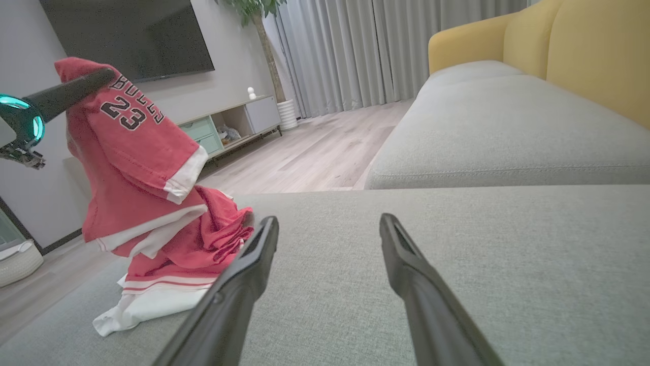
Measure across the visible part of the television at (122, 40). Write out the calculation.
True size ≈ 116.8 cm
Edges: (59, 40), (204, 40)
Size in the image = 204 - 59 = 145 px
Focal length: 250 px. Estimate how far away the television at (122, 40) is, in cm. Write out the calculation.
Depth = focal length × true size / size in the image = 250 × 116.8 / 145 = 201.4 cm
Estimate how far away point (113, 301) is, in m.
0.314
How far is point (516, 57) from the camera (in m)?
1.570
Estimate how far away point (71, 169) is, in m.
1.645
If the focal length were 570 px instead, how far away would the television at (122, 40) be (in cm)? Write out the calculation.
Depth = focal length × true size / size in the image = 570 × 116.8 / 145 = 459.1 cm
